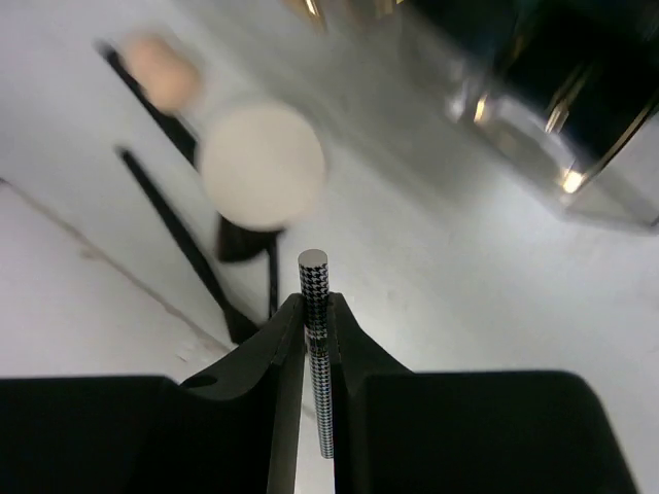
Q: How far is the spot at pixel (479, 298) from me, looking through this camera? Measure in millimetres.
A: about 313 millimetres
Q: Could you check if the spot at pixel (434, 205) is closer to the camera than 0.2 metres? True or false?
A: false
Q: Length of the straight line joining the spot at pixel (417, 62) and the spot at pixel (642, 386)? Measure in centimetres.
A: about 30.0 centimetres
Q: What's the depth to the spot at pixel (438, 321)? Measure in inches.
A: about 12.5 inches
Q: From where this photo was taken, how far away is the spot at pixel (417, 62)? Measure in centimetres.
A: about 29.8 centimetres
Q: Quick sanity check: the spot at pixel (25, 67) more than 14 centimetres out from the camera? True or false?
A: true
